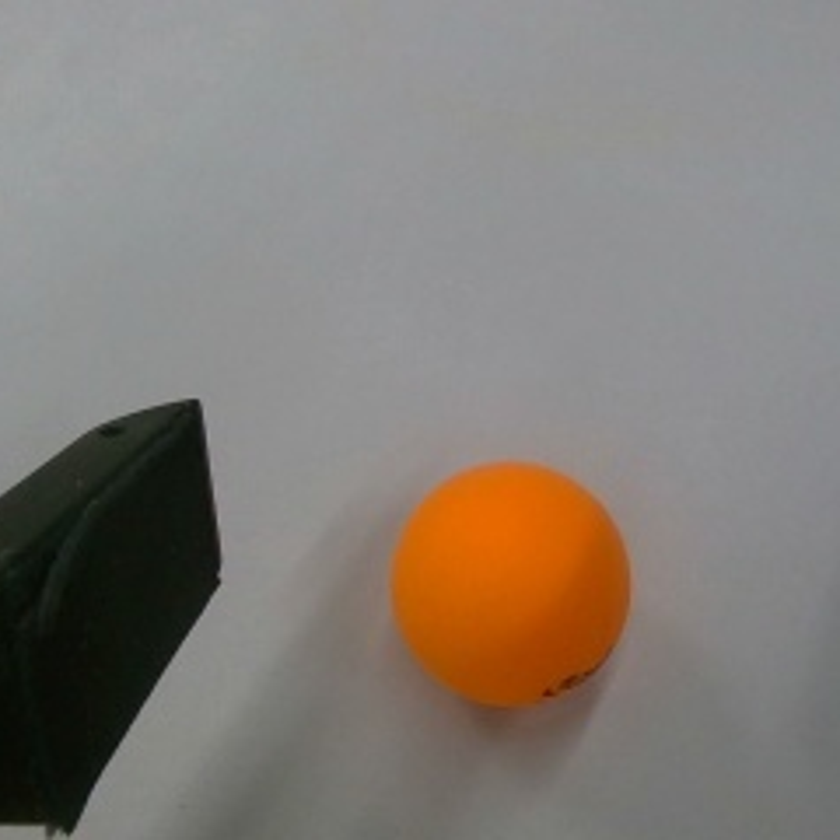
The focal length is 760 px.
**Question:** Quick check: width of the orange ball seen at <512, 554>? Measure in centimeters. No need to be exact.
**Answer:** That'd be about 4 centimeters.

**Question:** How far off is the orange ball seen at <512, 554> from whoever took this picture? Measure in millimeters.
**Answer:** Close to 113 millimeters.

